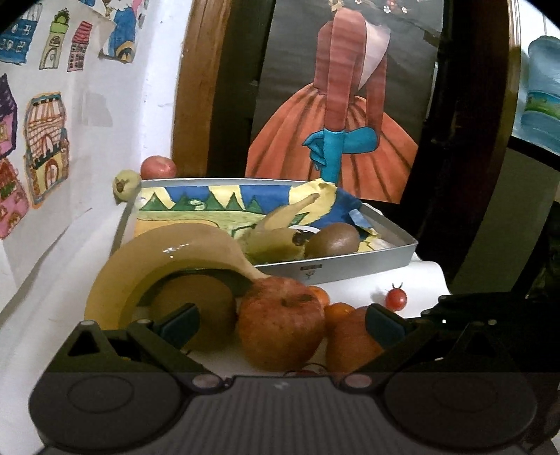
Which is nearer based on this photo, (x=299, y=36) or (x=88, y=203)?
(x=88, y=203)

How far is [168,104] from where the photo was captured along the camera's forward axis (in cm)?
42.9

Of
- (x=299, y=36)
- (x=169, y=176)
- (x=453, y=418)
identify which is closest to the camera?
(x=453, y=418)

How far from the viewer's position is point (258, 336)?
15.1 centimetres

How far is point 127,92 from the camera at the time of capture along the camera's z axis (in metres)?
0.321

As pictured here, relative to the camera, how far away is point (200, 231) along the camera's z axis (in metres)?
0.192

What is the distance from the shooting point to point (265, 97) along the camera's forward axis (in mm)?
644

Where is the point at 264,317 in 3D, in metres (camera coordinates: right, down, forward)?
(-0.011, 0.046, 0.155)

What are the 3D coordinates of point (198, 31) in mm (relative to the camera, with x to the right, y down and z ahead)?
(-162, -409, 357)

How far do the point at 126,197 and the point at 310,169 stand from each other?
22.49 inches

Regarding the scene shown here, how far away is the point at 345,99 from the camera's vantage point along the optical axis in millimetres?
686

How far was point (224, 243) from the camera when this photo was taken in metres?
0.198

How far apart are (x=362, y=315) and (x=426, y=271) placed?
22.4cm

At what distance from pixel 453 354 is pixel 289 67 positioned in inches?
29.92

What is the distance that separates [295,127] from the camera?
70.9cm

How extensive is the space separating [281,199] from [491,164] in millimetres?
714

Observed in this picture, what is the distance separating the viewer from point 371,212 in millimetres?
396

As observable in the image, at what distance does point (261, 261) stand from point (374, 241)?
0.626 ft

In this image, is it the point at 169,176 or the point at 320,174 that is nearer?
the point at 169,176

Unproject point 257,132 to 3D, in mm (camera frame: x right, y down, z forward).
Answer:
(-71, -317, 695)

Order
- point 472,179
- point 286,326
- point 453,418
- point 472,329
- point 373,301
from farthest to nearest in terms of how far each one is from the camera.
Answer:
point 472,179 > point 373,301 > point 286,326 > point 472,329 > point 453,418

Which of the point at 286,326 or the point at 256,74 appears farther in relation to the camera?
the point at 256,74

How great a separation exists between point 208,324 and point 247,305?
3.0 cm
